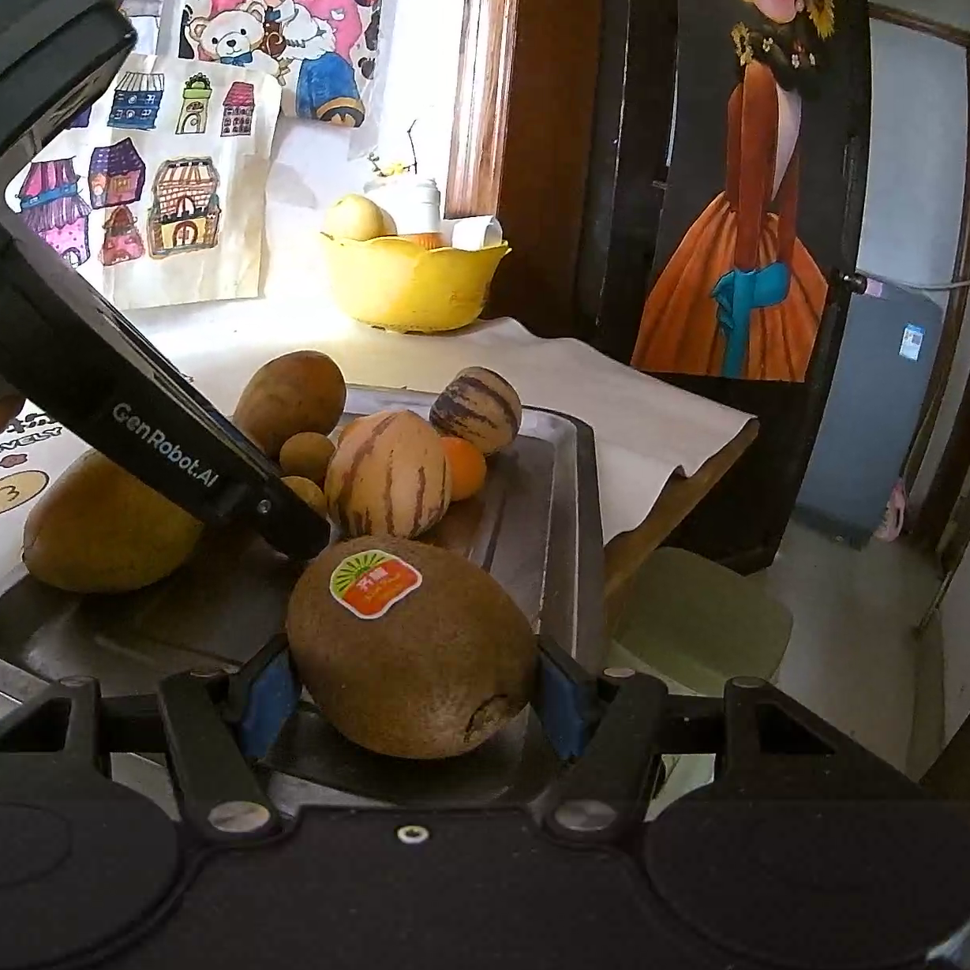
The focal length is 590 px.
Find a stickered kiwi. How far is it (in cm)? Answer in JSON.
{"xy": [411, 644], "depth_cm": 10.9}
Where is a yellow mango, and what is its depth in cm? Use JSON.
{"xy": [107, 537], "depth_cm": 17.5}
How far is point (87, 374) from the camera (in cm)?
10.3
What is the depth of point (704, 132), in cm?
74.7
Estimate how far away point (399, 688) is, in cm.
10.8
